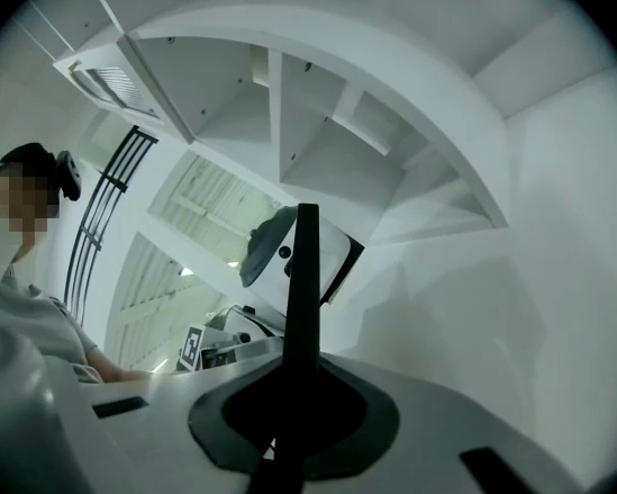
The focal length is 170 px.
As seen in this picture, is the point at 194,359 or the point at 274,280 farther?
the point at 274,280

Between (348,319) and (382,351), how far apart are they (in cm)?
11.2

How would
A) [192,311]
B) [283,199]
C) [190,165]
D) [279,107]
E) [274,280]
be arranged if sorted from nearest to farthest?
[279,107], [274,280], [283,199], [190,165], [192,311]

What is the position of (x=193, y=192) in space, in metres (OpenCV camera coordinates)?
(-1.631, -0.811, 2.120)

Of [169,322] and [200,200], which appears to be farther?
[169,322]

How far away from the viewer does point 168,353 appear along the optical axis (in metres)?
2.76

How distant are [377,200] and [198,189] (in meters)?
2.62

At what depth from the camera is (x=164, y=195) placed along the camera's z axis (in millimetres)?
1438

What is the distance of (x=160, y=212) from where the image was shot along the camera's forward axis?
4.862ft

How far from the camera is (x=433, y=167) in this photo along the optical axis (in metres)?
0.27

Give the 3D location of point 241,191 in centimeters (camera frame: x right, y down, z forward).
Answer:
(-142.9, -120.2, 343.1)

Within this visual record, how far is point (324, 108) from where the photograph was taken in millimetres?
286

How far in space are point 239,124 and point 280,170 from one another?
0.606 ft

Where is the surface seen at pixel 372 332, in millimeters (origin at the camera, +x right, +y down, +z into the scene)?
(88, 114, 206)

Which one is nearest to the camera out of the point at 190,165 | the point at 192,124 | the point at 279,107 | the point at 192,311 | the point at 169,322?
the point at 279,107

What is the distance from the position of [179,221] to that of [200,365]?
2.66m

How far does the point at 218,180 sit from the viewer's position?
2510 millimetres

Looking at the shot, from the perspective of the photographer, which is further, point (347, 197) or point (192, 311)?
point (192, 311)

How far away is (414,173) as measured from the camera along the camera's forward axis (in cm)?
34.2

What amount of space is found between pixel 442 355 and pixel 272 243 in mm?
689

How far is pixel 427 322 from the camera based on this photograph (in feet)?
0.47

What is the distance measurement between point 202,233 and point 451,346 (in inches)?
138.13

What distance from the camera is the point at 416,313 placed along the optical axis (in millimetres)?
163
